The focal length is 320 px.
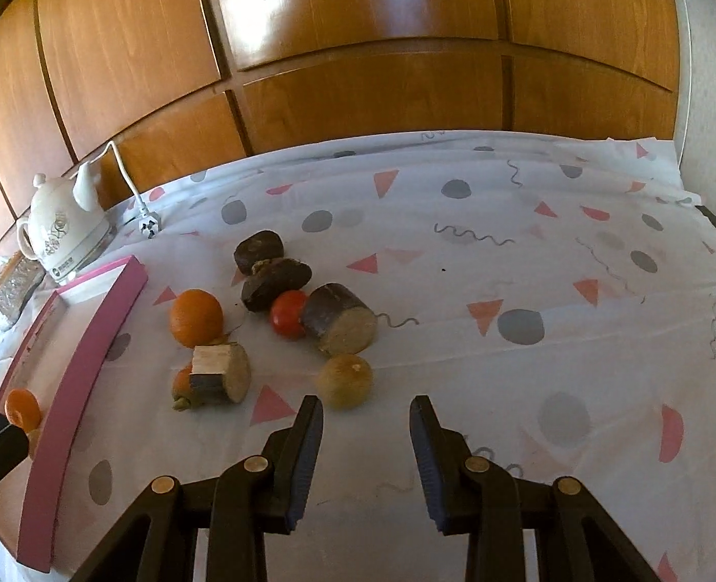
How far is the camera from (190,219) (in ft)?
1.087

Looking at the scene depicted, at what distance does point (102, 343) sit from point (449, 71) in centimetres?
50.1

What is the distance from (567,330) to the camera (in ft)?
0.527

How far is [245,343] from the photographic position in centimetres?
19.4

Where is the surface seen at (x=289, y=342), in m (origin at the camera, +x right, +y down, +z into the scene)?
(-0.042, 0.031, 0.190)

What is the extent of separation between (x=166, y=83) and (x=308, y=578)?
0.578 meters

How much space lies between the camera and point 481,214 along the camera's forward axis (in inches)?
10.37

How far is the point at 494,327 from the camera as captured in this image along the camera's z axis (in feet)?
0.569

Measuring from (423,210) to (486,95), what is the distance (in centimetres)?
25.2

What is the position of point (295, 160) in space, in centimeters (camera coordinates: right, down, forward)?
(-9.0, -18.7, 41.9)

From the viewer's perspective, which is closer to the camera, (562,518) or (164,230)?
(562,518)

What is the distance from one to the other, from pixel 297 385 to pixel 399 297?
0.086 metres

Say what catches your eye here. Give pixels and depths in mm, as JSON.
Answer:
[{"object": "yellowish fruit", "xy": [345, 380], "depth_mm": 143}, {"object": "tomato", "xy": [289, 312], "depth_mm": 183}, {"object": "cloth-covered table", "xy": [525, 229], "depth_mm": 241}]

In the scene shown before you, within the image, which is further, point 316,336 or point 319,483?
point 316,336

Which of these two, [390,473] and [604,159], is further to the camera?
[604,159]

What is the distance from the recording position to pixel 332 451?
0.438 ft

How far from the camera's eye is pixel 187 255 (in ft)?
0.944

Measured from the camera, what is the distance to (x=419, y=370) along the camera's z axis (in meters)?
0.161
